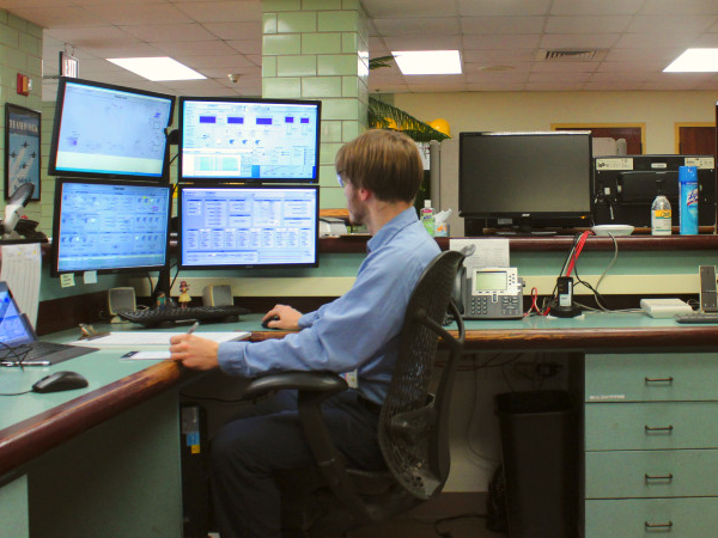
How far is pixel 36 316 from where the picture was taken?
1.88 metres

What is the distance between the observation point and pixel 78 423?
3.57 feet

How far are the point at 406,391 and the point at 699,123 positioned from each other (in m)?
8.09

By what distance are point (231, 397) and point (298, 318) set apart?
2.12 feet

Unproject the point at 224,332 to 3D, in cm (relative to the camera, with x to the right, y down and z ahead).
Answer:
(-38, 18, 187)

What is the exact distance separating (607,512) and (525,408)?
1.57 ft

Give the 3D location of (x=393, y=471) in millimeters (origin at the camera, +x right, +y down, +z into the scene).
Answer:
(71, 421, 1350)

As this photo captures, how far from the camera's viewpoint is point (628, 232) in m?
2.33

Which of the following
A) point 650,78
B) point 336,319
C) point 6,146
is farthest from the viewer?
point 650,78

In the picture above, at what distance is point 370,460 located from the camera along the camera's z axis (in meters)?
1.41

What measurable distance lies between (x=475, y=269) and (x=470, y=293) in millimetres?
82

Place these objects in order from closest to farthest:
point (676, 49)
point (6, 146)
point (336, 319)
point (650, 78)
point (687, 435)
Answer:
point (336, 319), point (687, 435), point (6, 146), point (676, 49), point (650, 78)

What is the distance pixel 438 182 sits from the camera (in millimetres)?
3755

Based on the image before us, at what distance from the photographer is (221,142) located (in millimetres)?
2208

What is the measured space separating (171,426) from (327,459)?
1.99 feet

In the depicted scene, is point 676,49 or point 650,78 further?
point 650,78

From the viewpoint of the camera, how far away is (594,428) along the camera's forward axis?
6.03ft

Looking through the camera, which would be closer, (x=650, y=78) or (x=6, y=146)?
(x=6, y=146)

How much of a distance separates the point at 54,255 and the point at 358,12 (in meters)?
3.67

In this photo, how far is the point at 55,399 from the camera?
1.15 meters

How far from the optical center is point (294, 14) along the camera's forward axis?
486 cm

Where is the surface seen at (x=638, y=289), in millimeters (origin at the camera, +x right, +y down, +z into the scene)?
(1009, 76, 2309)

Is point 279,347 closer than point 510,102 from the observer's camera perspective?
Yes
